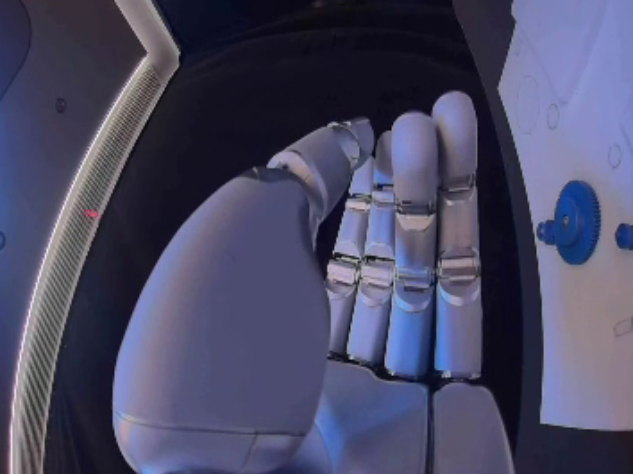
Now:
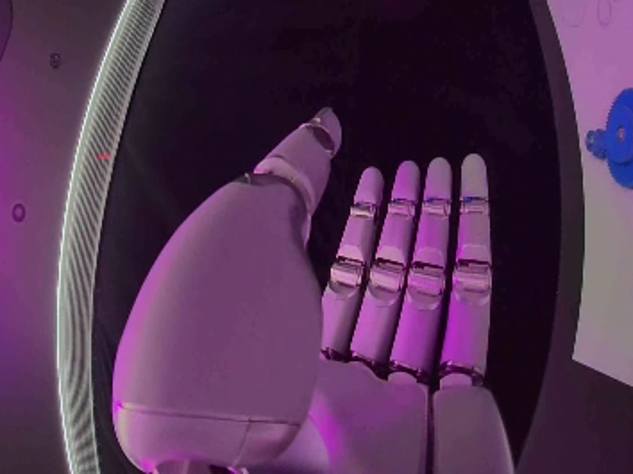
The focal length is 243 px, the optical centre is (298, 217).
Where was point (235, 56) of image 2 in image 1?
[228, 148]
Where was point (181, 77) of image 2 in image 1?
[176, 157]
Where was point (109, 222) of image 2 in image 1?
[87, 280]
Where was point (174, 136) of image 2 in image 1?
[162, 212]
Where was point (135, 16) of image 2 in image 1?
[140, 87]
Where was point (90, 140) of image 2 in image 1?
[80, 193]
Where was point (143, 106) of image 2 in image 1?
[136, 175]
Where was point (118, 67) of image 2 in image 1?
[118, 130]
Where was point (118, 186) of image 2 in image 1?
[101, 247]
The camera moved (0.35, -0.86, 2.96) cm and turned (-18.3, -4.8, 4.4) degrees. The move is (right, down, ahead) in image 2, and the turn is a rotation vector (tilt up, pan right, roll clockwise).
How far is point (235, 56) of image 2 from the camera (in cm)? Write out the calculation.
In image 1: (228, 148)
Lens distortion: too large to triangulate
Depth ≈ 75.9 cm
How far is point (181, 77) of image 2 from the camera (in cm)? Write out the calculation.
In image 1: (176, 157)
Lens distortion: too large to triangulate
Depth ≈ 91.6 cm
